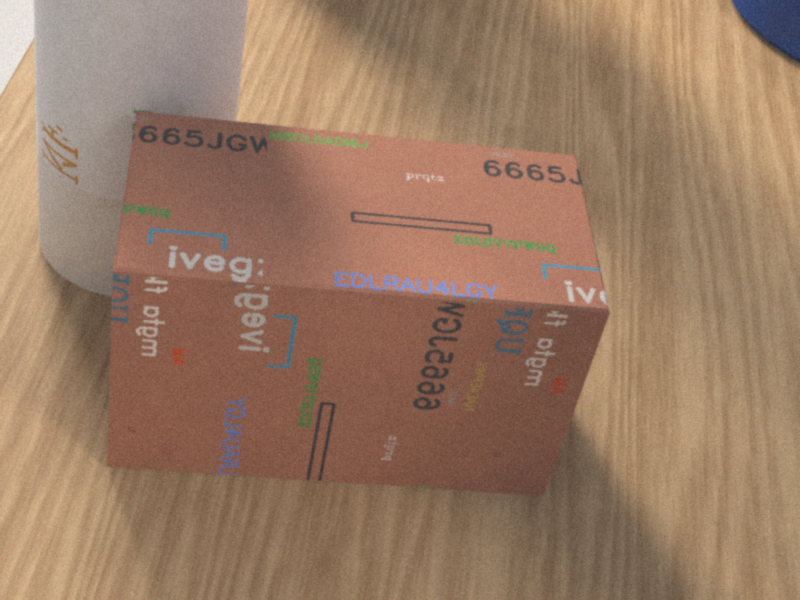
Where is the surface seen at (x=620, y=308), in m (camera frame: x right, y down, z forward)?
(0.075, 0.003, 0.480)

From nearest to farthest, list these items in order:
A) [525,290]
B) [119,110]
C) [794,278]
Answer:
[525,290]
[119,110]
[794,278]

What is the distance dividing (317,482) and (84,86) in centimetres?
12.9

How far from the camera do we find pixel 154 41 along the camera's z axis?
0.381 metres

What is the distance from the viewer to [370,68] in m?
0.558

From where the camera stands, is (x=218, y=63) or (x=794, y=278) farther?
(x=794, y=278)

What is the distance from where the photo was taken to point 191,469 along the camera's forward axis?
39.9 cm

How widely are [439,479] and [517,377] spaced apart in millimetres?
46

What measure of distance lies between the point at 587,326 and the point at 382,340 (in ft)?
0.174

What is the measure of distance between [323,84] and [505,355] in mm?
207

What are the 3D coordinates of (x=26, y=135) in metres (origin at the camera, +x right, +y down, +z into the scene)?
(-0.130, -0.057, 0.496)

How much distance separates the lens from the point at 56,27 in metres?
0.387

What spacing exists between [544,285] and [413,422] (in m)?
0.055

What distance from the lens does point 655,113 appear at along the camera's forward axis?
0.568m

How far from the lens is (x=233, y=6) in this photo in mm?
391

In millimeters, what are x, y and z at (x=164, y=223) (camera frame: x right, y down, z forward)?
(-60, -19, 359)

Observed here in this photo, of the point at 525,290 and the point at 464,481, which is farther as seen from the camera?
the point at 464,481

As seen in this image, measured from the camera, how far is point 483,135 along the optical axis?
0.538 metres

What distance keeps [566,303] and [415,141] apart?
0.233 feet

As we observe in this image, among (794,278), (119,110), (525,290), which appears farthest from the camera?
(794,278)

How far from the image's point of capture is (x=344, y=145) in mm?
394

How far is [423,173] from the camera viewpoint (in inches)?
15.39

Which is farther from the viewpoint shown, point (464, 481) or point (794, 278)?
point (794, 278)
